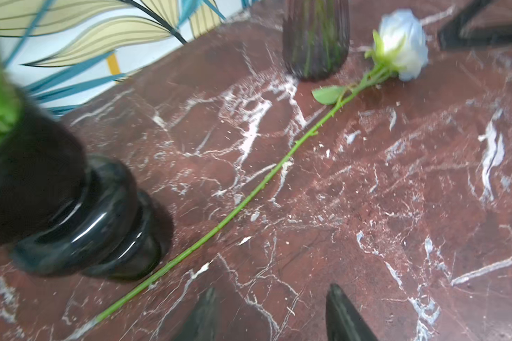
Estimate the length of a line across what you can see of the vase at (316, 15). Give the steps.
Real span ≈ 8.9 cm
Edges: (284, 15), (348, 15)
Span in the image = 348 − 284 = 64 px
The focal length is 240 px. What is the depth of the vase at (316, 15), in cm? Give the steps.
Depth = focal length × real span / span in the image = 240 × 8.9 / 64 = 33.4 cm
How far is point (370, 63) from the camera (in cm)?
38.3
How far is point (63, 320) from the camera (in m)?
0.250
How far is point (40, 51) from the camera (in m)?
0.399
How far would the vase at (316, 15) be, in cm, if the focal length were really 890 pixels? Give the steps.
Depth = focal length × real span / span in the image = 890 × 8.9 / 64 = 123.8 cm
